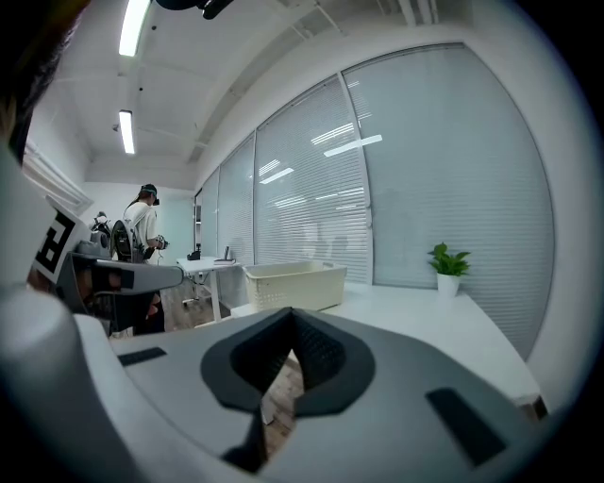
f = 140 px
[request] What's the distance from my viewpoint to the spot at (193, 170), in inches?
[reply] 127.2in
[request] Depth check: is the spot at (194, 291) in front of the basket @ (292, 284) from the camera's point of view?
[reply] no
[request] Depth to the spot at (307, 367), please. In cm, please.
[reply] 7.9cm
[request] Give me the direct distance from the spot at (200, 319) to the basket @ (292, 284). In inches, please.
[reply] 73.6in
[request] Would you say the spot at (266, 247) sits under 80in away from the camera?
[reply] yes
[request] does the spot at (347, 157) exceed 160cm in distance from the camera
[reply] no
